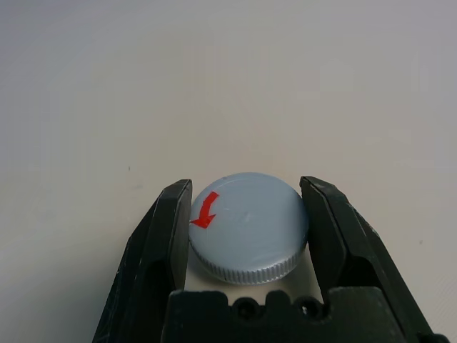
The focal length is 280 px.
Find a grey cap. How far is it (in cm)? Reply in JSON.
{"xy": [248, 227], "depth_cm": 10.9}
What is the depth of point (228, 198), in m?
0.118
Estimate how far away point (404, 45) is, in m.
0.218
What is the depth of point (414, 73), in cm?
19.1
